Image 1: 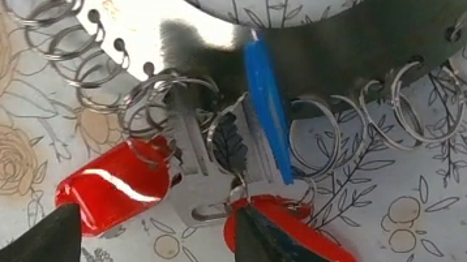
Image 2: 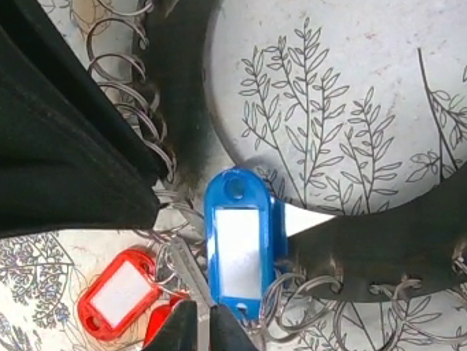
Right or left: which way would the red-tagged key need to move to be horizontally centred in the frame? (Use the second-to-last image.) right
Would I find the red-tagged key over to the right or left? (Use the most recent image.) left
